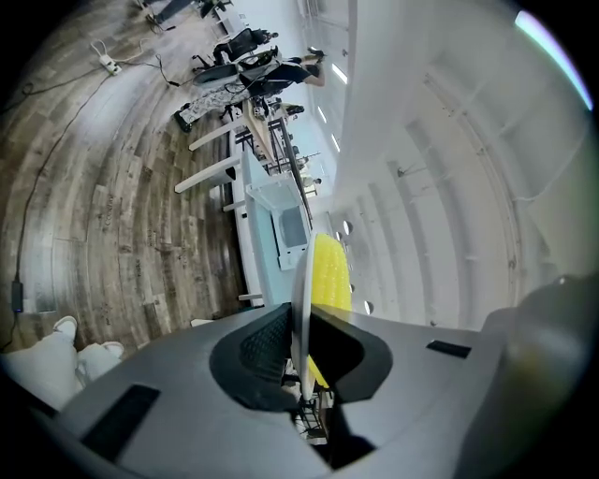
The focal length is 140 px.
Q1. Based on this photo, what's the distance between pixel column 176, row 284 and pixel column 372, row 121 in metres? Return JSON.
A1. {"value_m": 3.82}

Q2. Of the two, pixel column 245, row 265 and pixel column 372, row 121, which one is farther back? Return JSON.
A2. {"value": "pixel column 372, row 121"}

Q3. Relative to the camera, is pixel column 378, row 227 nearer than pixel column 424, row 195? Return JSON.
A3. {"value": false}

